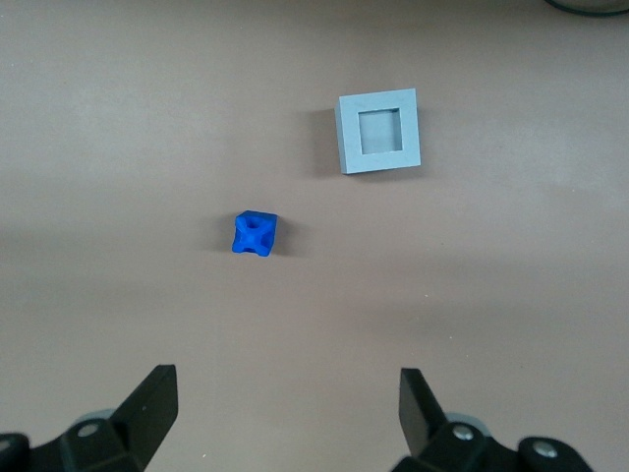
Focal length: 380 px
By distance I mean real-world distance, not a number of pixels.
Measure the point at [78, 438] to the point at [511, 205], straight line. -> 58.4 centimetres.
Measure the point at [40, 165] to the point at [178, 230], straight line. -> 20.3 centimetres.
Measure the point at [452, 221] to the point at [305, 270], straight line. -> 22.8 centimetres.
Could you estimate how far the point at [178, 230] is from the camera? -> 53.7 centimetres.
